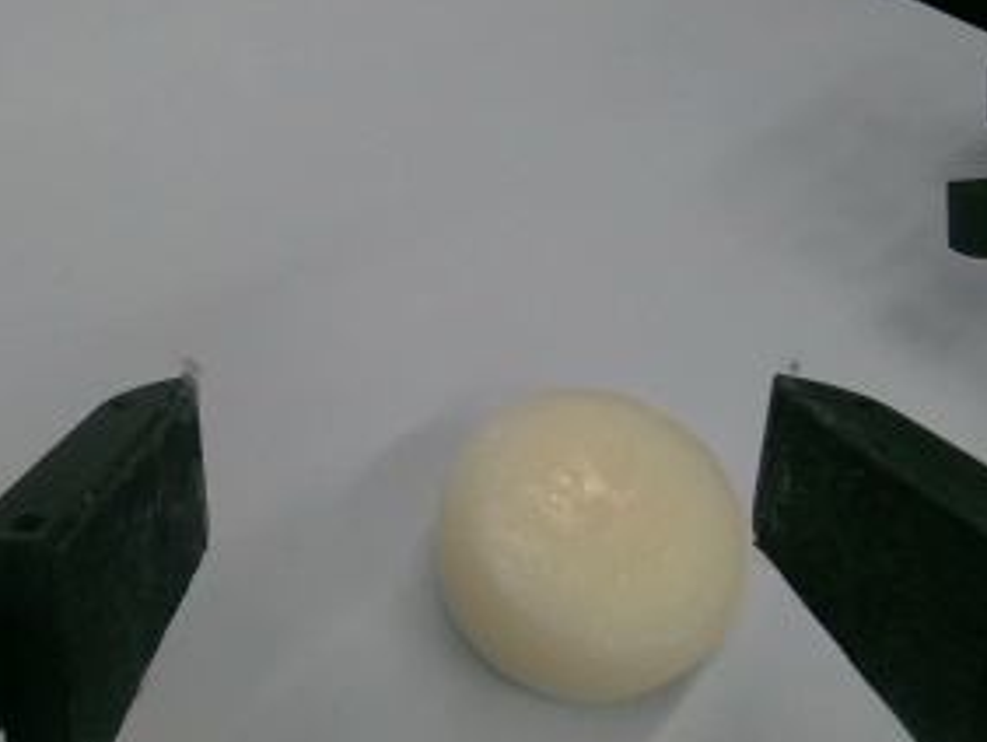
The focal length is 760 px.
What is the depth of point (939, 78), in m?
0.34
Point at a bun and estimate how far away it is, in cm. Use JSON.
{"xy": [593, 540], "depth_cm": 15.4}
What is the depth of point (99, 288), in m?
0.23
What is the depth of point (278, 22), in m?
0.32
